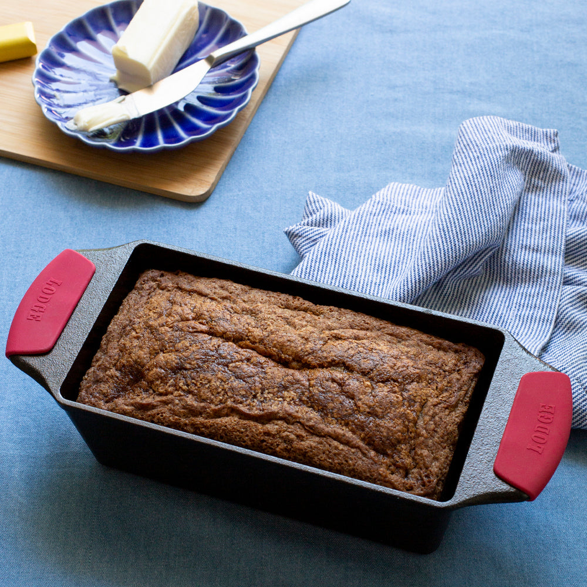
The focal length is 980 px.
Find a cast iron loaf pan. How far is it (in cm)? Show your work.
Location: (269, 483)
Opposite edges: (10, 335), (552, 466)
Span in the image = √((552 − 10)² + (466 − 335)²) = 558 px
True span ≈ 30.8 cm
Distance = focal length × true span ÷ span in the image = 980 × 30.8 ÷ 558 = 54.1 cm
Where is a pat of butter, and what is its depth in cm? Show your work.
Location: (98, 117)
Opposite edges: (67, 124), (127, 110)
Span in the image = √((127 − 67)² + (124 − 110)²) = 62 px
True span ≈ 4.5 cm
Distance = focal length × true span ÷ span in the image = 980 × 4.5 ÷ 62 = 71.1 cm
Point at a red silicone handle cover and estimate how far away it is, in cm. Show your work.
Location: (536, 432)
Opposite edges: (519, 488), (552, 372)
Span in the image = √((552 − 519)² + (488 − 372)²) = 121 px
True span ≈ 6.4 cm
Distance = focal length × true span ÷ span in the image = 980 × 6.4 ÷ 121 = 51.8 cm
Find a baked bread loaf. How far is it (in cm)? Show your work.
Location: (286, 378)
Opposite edges: (104, 337), (462, 417)
Span in the image = √((462 − 104)² + (417 − 337)²) = 367 px
True span ≈ 20.4 cm
Distance = focal length × true span ÷ span in the image = 980 × 20.4 ÷ 367 = 54.5 cm
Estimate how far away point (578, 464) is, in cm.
61.1
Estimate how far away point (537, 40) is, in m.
0.855
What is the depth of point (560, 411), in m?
0.527
